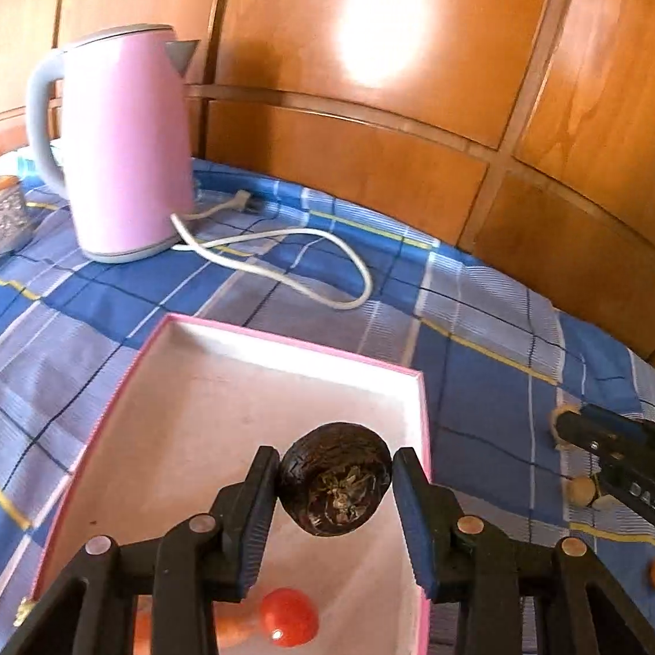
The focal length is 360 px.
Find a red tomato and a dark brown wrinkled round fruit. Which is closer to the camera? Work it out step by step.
Red tomato: pixel (287, 617), depth: about 13.2 cm
Dark brown wrinkled round fruit: pixel (335, 483), depth: about 10.8 cm
Depths: 10.8 < 13.2
Closer to the camera: dark brown wrinkled round fruit
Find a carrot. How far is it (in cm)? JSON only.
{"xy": [228, 628], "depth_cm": 12.6}
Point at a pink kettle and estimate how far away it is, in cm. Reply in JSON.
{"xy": [123, 143], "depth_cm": 23.3}
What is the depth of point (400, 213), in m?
0.42
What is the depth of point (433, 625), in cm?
15.9
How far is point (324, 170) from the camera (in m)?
0.40
